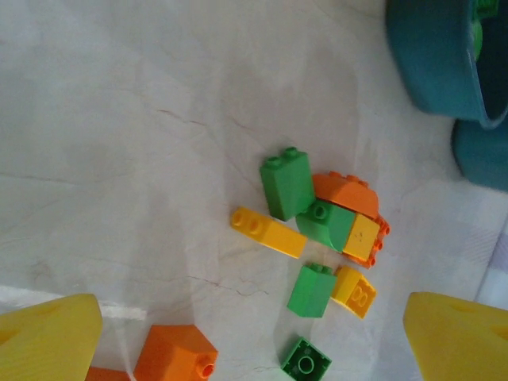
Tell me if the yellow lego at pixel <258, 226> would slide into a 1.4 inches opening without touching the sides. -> yes
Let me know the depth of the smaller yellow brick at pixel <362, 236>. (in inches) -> I'd estimate 9.6 inches.
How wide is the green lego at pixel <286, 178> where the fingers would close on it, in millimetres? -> My estimate is 34 millimetres.
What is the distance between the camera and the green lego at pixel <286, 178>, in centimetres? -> About 20.2 centimetres.
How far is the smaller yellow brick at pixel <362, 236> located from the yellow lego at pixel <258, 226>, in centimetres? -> My estimate is 10.8 centimetres.
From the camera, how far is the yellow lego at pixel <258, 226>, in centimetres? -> 17.8 centimetres from the camera.
